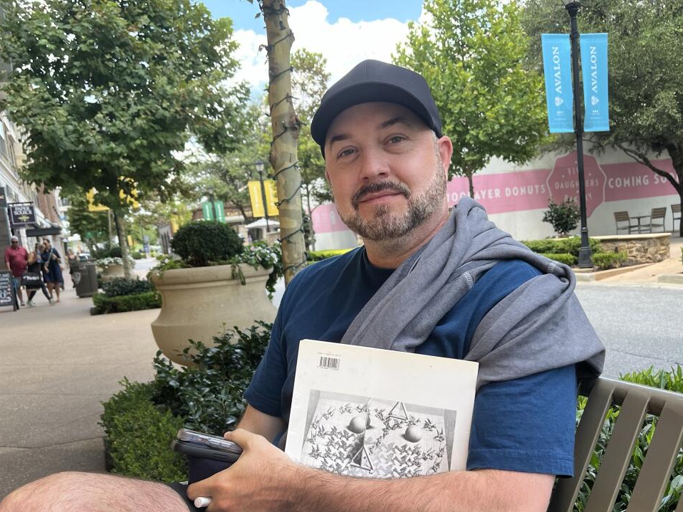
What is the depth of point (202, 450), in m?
1.619
